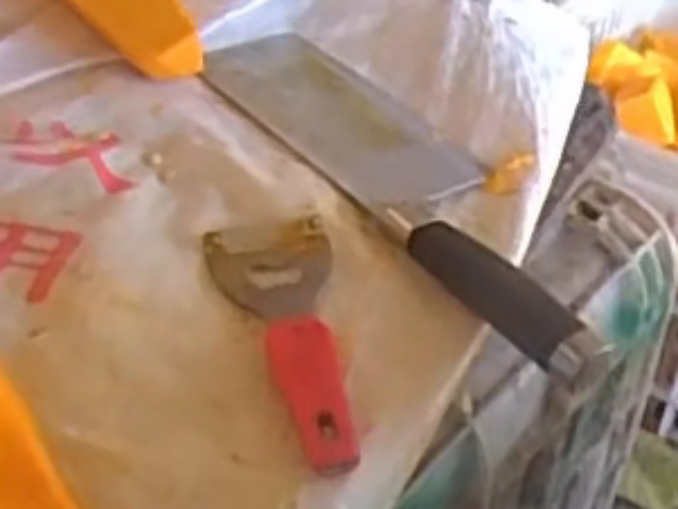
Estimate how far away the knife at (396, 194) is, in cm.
68.0
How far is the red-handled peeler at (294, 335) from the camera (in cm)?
57.1
